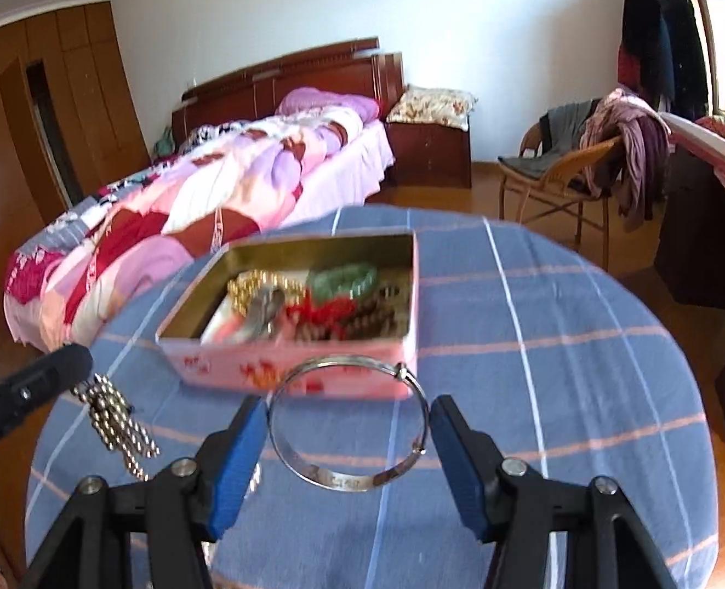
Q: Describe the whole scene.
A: A gripper holds a silver-colored bangle above a rounded table with a blue checked cloth, where an open pink box holds jewelry and other small items. Another dark arm at the left holds a bundle of beaded strands. Behind the table is a bedroom with a bed covered in patterned bedding, a small cabinet and a chair with clothes on it.
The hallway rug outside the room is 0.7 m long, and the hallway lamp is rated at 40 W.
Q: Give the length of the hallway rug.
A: 0.7 m
Q: I want to know how far the surface at (331, 38) is from the camera. Round it. Answer in a sentence.
A: The surface at (331, 38) sits 76 inches from the camera.
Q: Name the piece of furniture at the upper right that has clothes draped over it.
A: A wooden chair
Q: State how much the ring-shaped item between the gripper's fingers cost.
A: The photo doesn't show what it cost, so I can't tell.
Q: The round table seen at (574, 381) — depth? Round it. Answer in a sentence.
A: In this image, the depth of the round table seen at (574, 381) is roughly 8 inches.
